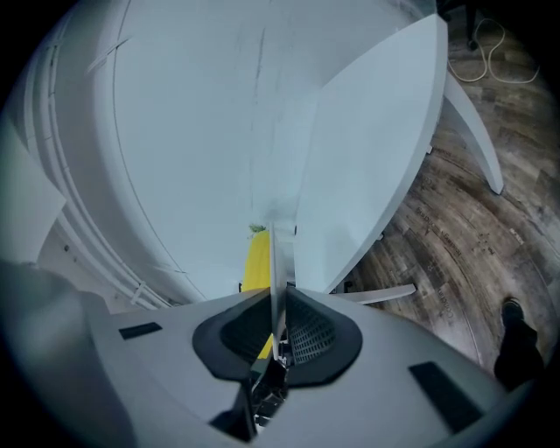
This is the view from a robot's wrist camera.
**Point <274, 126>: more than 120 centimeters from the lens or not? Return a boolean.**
false

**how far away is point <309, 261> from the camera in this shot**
51.1 centimeters

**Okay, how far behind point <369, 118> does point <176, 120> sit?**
35.1 centimeters

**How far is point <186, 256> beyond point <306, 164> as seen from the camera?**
67.2 centimeters

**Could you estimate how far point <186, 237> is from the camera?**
116.1 centimeters

